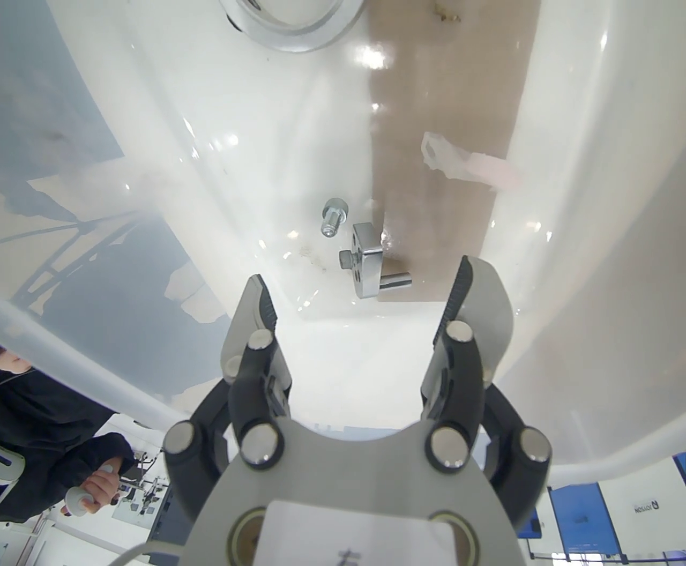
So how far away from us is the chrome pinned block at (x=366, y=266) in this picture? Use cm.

Around 13cm.

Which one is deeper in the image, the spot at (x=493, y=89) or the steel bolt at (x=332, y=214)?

It's the steel bolt at (x=332, y=214).

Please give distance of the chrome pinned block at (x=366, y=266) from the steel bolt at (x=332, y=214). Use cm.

It's about 3cm.

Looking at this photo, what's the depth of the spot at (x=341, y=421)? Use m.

Depth: 0.37m.

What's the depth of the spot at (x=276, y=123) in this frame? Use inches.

Roughly 4in from the viewpoint.

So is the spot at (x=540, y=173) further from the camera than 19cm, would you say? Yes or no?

no

